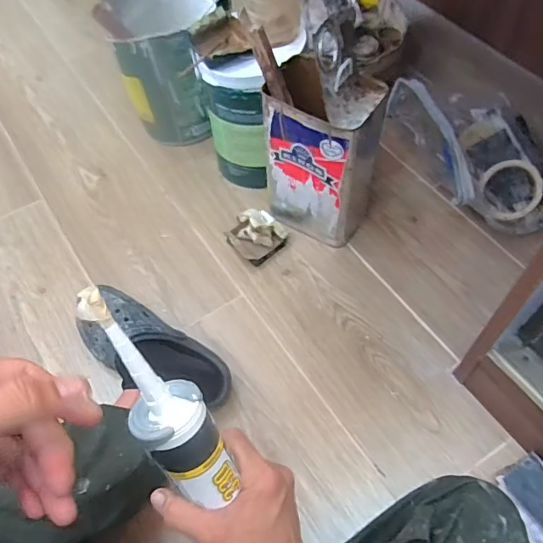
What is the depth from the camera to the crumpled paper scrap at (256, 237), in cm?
81.7
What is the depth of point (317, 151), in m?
0.68
